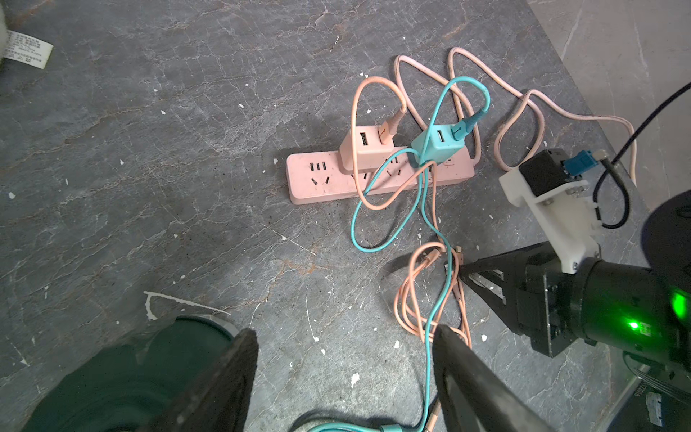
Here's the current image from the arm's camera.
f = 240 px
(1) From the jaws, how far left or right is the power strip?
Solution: 2.6 cm left
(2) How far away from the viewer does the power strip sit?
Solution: 23.9 cm
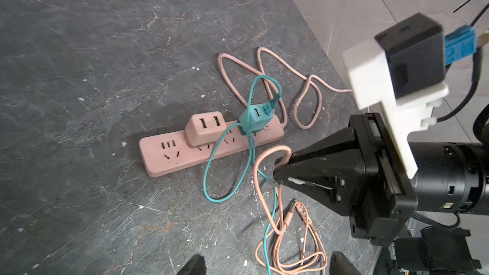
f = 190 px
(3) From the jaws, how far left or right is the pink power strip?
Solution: 12.5 cm left
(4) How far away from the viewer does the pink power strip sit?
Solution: 24.3 cm
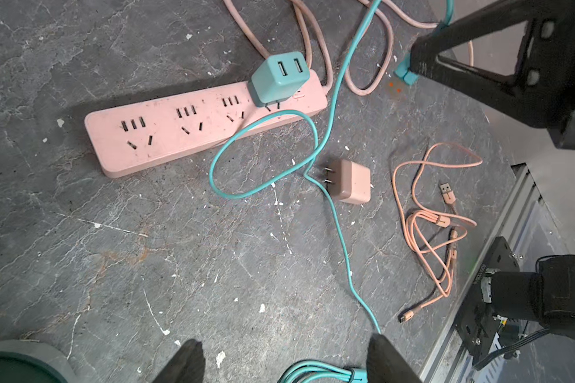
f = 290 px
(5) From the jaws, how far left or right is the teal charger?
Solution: 0.2 cm left
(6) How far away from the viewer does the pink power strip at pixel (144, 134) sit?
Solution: 22.3 cm
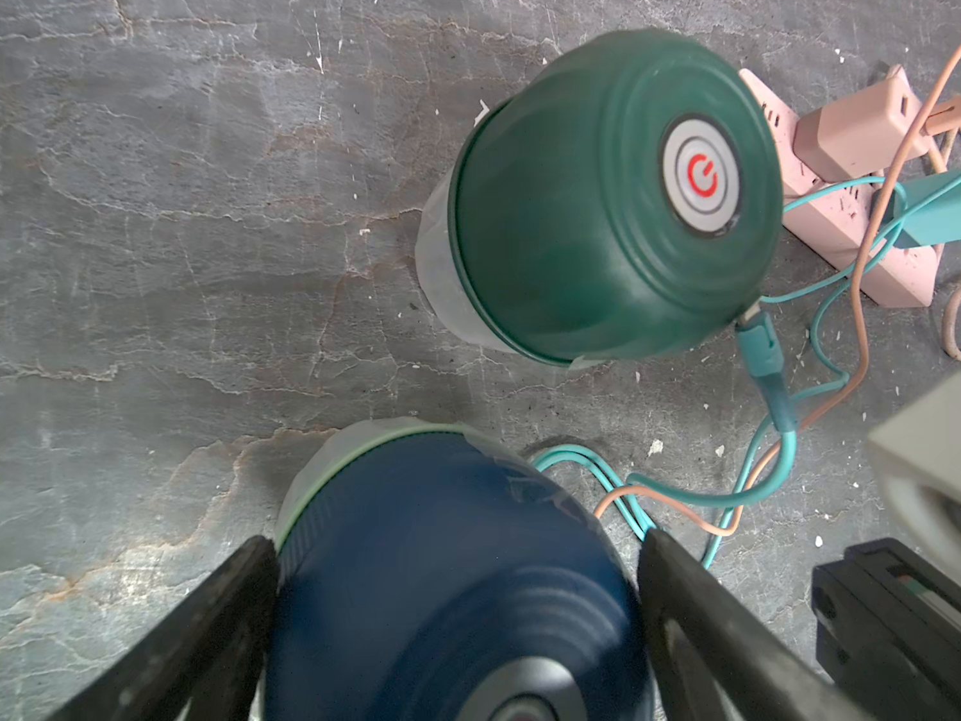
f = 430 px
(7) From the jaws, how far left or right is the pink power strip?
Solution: 23.5 cm right
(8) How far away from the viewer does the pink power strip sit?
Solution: 27.2 cm
